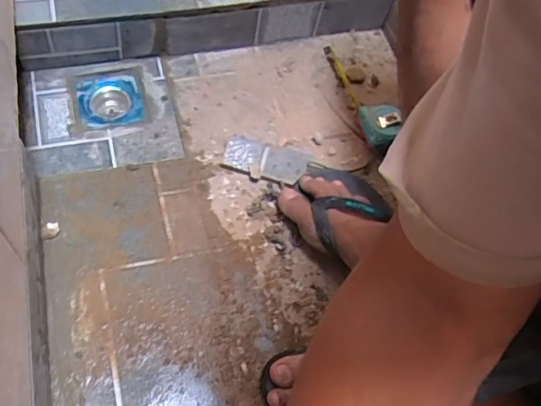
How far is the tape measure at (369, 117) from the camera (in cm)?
75.4
